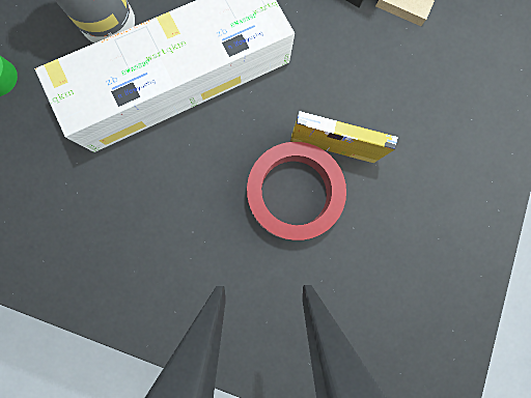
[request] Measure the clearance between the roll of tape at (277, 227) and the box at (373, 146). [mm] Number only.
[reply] 6
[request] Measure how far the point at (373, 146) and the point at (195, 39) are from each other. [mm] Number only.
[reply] 214
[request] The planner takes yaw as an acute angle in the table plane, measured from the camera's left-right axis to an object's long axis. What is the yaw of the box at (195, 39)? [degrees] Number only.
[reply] 27
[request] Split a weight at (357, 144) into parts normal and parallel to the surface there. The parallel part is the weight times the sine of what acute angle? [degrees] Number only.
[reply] 89
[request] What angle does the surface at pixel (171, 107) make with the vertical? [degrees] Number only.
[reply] 0
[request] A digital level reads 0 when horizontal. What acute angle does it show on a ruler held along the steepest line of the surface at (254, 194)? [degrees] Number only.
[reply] 0
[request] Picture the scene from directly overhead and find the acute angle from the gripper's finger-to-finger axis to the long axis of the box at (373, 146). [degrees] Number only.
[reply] 15
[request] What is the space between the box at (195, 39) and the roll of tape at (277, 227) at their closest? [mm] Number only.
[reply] 93
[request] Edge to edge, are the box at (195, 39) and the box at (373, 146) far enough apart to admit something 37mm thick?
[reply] yes
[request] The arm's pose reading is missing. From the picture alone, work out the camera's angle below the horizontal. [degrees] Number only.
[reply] 82
